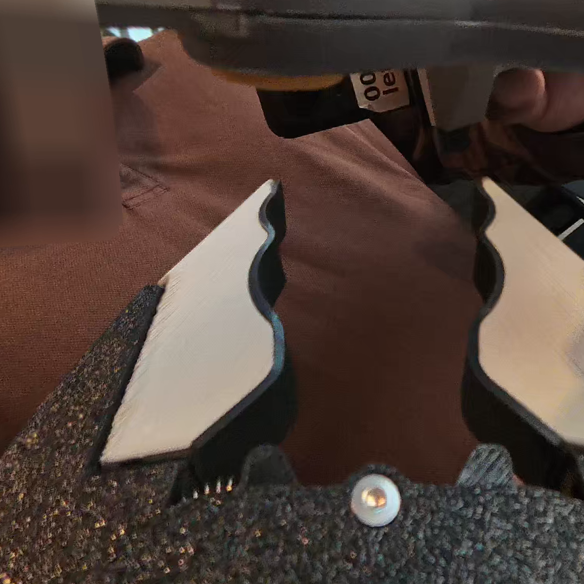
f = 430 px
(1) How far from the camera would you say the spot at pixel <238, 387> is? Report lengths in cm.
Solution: The camera is 7.5 centimeters from the spot at pixel <238, 387>.
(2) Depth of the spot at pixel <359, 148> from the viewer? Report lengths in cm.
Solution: Maybe 36.0 centimeters.
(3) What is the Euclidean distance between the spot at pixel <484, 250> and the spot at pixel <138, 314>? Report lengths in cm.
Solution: Roughly 7.5 centimeters.
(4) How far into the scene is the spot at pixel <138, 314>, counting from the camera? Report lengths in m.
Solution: Roughly 0.092 meters from the viewpoint.
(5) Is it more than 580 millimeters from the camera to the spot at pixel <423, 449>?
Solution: Nope
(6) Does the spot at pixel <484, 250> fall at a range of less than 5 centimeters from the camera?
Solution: Nope
